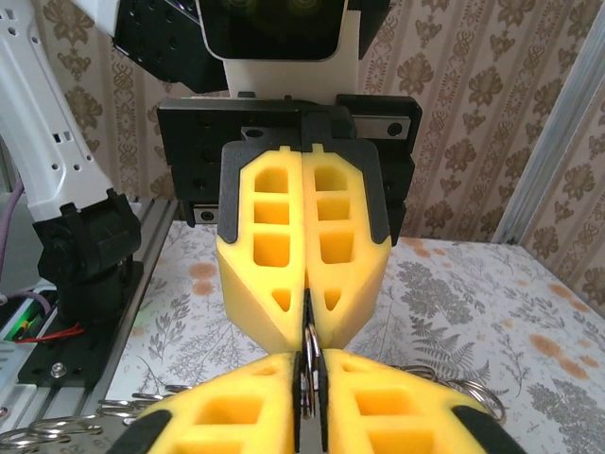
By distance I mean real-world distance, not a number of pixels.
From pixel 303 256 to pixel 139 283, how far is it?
0.454m

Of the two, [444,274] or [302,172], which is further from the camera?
[444,274]

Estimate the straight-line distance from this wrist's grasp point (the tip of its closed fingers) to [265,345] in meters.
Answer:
0.017

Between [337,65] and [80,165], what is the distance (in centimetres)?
30.6

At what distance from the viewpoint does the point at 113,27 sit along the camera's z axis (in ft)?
0.732

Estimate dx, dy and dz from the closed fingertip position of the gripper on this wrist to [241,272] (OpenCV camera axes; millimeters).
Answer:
(-18, -23, 7)

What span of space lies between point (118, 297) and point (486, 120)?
2.311ft

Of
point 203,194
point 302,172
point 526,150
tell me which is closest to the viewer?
point 302,172

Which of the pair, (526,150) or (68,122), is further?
(526,150)

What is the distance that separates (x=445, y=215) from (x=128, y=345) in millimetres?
671

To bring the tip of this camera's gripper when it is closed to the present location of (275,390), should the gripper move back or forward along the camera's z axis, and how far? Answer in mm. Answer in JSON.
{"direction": "back", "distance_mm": 24}

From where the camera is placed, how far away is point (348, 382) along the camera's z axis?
0.072 meters

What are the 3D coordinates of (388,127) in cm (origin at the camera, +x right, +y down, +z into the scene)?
(3.4, -4.1, 15.0)

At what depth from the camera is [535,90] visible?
2.292 ft

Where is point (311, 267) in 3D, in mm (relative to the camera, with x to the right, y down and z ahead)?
(2, 11, 103)

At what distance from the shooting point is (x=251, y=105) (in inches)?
5.39

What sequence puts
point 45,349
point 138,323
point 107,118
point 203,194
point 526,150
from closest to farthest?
point 203,194, point 45,349, point 138,323, point 107,118, point 526,150

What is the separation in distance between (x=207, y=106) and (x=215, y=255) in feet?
1.525

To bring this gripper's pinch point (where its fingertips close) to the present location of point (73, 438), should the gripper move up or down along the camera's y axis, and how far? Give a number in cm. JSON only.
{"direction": "down", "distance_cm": 14.4}

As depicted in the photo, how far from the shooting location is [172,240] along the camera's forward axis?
598mm

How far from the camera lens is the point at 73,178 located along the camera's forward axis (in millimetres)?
341

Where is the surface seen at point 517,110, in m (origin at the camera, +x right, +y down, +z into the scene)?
(0.415, -0.228, 0.715)

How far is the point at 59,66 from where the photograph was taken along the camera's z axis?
0.583m

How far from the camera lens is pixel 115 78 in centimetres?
60.2

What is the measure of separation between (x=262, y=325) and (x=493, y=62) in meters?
0.741

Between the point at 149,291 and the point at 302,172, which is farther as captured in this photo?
the point at 149,291

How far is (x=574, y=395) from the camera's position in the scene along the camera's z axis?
17.29 inches
